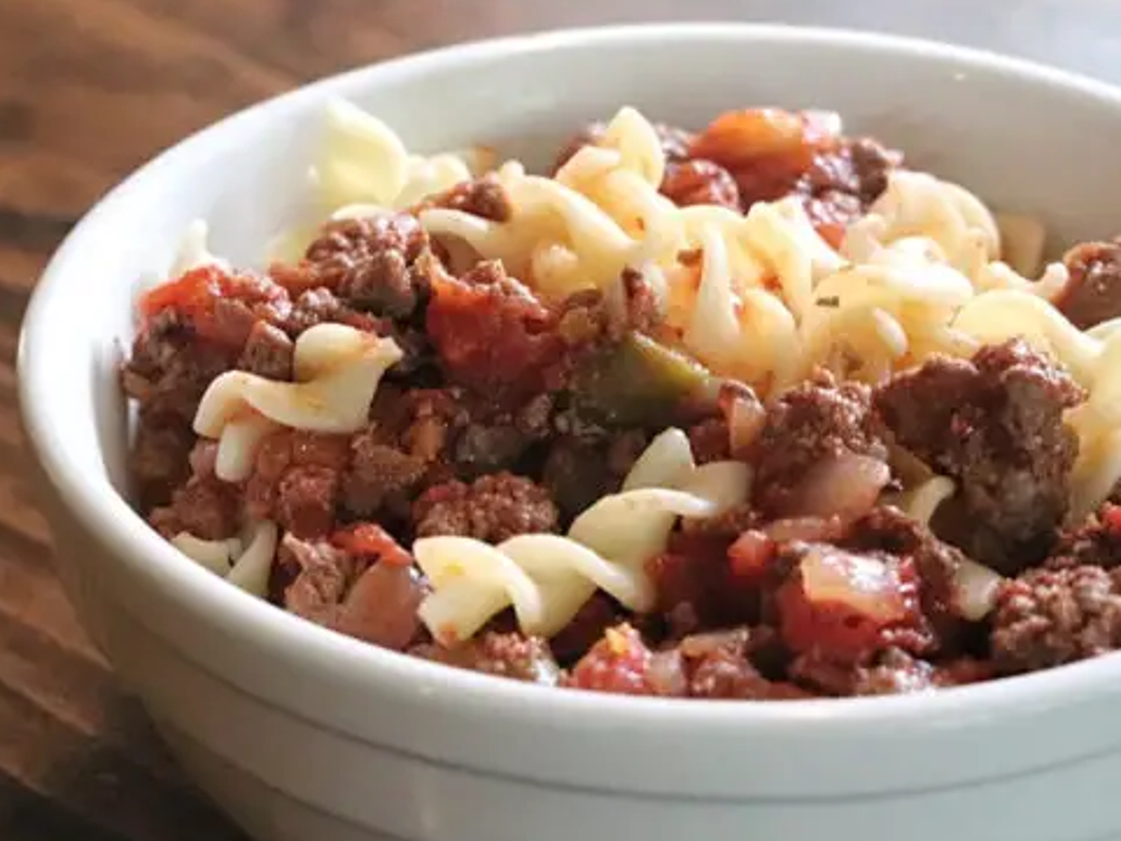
[INFO] range the diced tomato near (495, 336) to the chopped vegetable near (637, 383) (mm): 21
[INFO] estimated depth of the diced tomato near (495, 336) (mm): 418
[INFO] the diced onion near (854, 583) / the spiral pasta near (576, 553) distance (mm): 33
[INFO] the spiral pasta near (576, 553) depth (mm): 392
